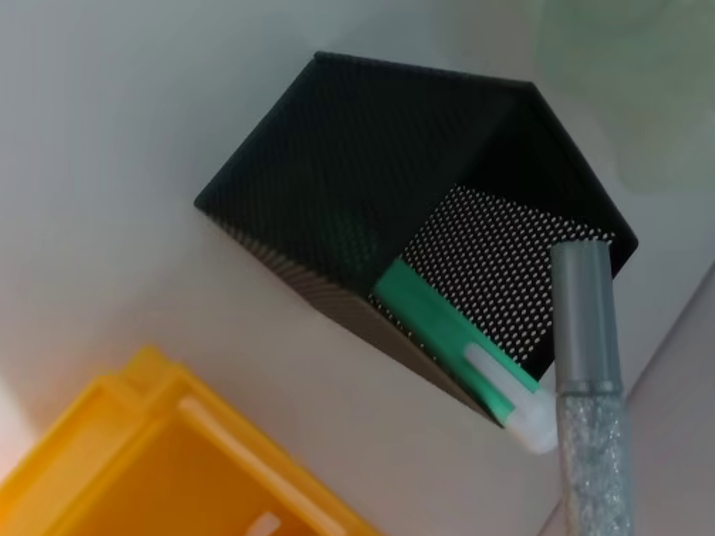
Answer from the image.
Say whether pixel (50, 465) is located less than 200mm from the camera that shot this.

nope

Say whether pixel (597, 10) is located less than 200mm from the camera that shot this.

nope

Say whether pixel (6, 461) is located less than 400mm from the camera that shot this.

yep

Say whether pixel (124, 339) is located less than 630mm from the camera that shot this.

yep

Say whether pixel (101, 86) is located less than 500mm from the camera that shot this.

yep

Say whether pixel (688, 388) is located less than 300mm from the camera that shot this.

nope

